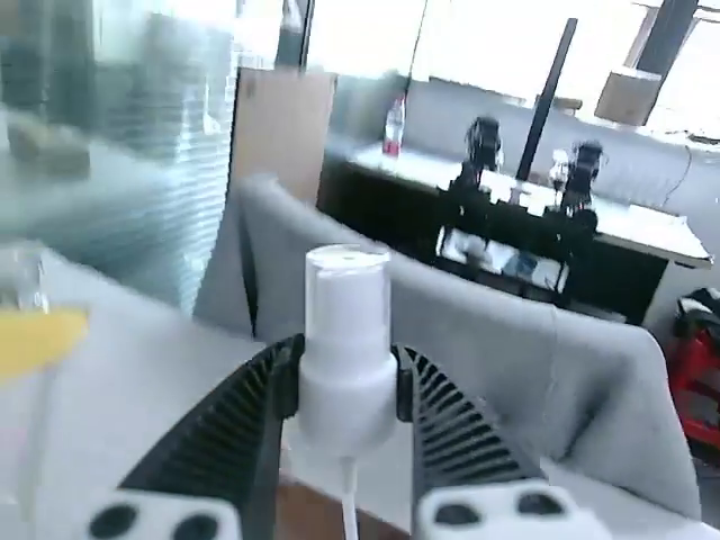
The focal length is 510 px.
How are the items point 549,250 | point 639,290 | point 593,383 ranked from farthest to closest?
1. point 639,290
2. point 549,250
3. point 593,383

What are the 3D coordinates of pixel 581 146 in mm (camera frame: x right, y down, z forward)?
(431, -253, 1042)

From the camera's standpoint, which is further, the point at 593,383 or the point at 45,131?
the point at 45,131

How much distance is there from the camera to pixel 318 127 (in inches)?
55.26

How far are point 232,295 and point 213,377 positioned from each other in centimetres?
10.9

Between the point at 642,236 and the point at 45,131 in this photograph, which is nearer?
the point at 45,131

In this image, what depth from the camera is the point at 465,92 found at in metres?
1.983

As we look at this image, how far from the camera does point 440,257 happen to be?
4.137ft

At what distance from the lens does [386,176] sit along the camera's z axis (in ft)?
5.250

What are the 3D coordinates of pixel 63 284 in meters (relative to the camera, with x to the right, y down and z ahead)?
(-0.406, 0.018, 0.673)

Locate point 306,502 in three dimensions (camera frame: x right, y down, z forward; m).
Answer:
(-0.051, 0.186, 0.409)

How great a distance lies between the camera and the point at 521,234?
3.766 feet

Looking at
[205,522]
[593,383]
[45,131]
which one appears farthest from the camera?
[45,131]

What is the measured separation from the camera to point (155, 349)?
59.3cm

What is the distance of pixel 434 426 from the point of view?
0.098 m

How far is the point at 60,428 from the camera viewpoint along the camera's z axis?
47.1cm

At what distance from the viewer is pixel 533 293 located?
1.203 m

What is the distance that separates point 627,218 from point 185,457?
1.790 meters

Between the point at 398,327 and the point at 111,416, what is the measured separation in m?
0.295

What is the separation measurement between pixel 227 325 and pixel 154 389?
0.454ft

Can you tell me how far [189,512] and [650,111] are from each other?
2.051 meters

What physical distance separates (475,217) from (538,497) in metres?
1.135
